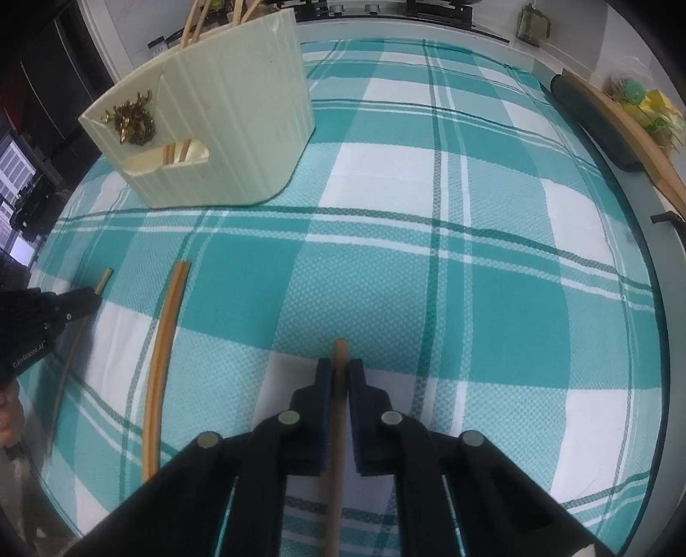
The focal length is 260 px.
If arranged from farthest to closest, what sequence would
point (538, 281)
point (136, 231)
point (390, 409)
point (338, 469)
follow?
point (136, 231) > point (538, 281) > point (338, 469) > point (390, 409)

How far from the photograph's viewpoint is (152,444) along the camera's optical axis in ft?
0.365

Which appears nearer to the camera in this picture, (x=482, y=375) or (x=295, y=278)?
(x=482, y=375)

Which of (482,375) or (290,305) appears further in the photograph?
(290,305)

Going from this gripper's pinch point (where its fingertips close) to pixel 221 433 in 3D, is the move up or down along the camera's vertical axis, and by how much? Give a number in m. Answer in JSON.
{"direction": "down", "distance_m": 0.037}

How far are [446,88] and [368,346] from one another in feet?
1.085

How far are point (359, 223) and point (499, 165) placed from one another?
0.463 ft

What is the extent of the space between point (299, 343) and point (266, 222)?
0.086m

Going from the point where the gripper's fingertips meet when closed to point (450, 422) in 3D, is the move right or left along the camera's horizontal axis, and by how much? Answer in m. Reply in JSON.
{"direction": "right", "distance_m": 0.054}

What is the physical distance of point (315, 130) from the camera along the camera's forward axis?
0.207m

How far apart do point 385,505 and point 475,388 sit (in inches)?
2.94

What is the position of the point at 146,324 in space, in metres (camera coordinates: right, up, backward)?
(-0.133, -0.020, -0.146)

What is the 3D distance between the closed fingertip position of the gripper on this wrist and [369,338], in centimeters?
2.1

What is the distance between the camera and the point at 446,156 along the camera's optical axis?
0.587 feet

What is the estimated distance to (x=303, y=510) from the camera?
99 mm

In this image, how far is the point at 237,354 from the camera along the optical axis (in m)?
0.134

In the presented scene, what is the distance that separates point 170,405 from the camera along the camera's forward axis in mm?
125

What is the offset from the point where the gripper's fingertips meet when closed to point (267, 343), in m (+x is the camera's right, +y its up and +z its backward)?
(-0.039, 0.011, -0.006)

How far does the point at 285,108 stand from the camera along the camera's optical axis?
14.2cm

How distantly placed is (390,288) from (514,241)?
0.094 meters

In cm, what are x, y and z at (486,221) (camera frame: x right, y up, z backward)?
(9.9, 5.0, -15.2)

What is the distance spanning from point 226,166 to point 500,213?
0.610ft

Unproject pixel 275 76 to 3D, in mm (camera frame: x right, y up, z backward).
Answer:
(-39, 135, -116)

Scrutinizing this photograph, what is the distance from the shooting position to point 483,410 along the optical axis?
0.110 meters

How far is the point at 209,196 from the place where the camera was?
16.9cm

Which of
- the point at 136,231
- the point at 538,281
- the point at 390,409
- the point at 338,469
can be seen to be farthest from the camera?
the point at 136,231

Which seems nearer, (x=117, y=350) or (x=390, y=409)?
(x=390, y=409)
